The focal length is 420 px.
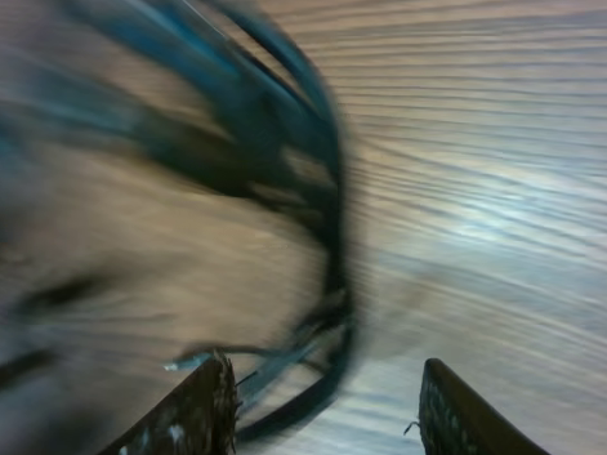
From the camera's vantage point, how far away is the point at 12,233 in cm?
41.5

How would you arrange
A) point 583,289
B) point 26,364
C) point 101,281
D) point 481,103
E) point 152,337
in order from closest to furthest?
point 583,289
point 481,103
point 152,337
point 101,281
point 26,364

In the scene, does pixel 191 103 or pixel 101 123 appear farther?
pixel 101 123

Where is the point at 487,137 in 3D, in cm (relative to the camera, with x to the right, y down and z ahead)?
(11.9, -5.8, 26.0)

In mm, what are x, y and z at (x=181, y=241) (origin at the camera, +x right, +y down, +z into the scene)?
(-97, 11, 342)

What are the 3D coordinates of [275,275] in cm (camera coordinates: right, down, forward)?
(-2.0, 3.5, 30.8)

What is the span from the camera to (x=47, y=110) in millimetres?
413

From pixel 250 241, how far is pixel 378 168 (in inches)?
4.30

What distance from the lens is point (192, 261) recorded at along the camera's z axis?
336mm

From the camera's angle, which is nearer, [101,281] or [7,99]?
[101,281]

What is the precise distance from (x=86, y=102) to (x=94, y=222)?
112 mm

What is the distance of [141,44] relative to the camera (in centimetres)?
37.6

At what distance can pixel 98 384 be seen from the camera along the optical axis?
360 mm

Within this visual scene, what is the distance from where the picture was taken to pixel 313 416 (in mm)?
288

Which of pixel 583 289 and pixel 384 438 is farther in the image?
pixel 384 438

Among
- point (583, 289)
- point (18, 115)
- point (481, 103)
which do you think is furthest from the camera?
point (18, 115)

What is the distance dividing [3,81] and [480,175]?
46.8cm

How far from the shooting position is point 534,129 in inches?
9.83

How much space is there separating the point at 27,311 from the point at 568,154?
457 mm

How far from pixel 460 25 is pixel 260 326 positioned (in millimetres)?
252

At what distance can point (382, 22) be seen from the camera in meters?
0.29

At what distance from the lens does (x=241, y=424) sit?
0.31 m

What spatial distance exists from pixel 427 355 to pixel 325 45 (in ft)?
0.76
